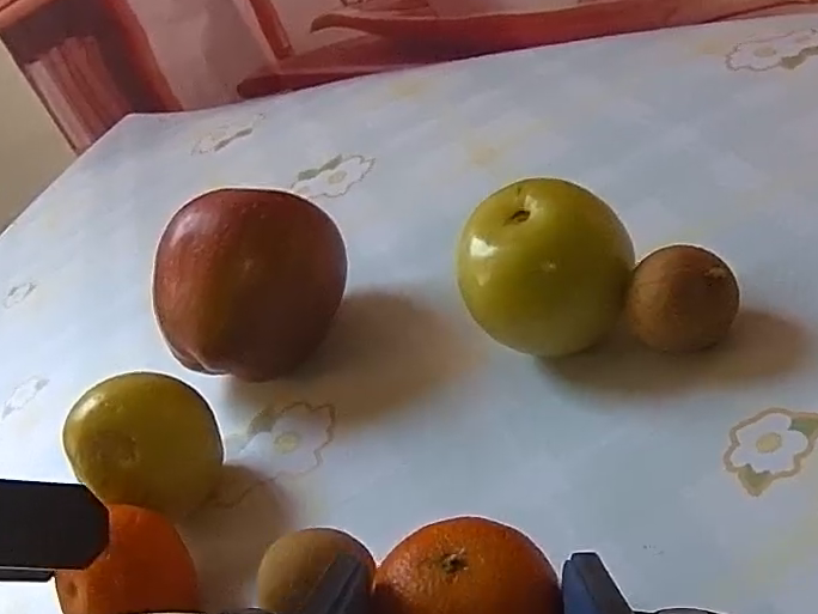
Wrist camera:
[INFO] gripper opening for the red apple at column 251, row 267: 0.061 meters
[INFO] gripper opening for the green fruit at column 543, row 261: 0.045 meters
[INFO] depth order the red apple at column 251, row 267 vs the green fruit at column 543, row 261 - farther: the red apple
